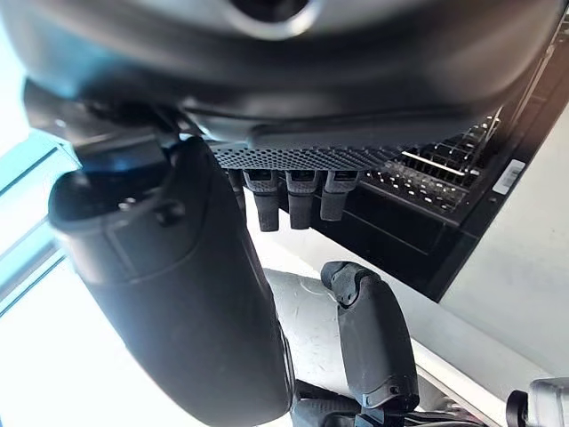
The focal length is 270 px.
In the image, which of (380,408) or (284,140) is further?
(380,408)

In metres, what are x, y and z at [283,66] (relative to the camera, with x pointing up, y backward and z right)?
(0.028, -0.047, 0.000)

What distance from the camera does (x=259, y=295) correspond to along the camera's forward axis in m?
0.063

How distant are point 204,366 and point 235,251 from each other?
0.089 feet

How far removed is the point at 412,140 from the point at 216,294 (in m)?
0.053

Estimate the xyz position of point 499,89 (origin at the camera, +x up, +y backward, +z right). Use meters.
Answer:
(0.026, -0.051, 0.042)

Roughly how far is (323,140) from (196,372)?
2.30 inches

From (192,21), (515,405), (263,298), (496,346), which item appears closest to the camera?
(192,21)

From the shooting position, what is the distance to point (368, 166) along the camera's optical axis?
88 mm

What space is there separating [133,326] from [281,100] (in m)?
0.053

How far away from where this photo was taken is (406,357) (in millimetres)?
139

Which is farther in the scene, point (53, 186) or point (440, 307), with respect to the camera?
point (440, 307)

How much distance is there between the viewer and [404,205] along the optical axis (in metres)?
0.366

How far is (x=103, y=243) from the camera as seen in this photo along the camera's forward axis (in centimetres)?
4.7

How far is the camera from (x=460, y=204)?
33.9cm

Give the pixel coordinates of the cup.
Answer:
[307,327]

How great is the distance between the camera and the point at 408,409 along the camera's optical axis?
0.134m

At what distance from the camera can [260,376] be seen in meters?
0.067
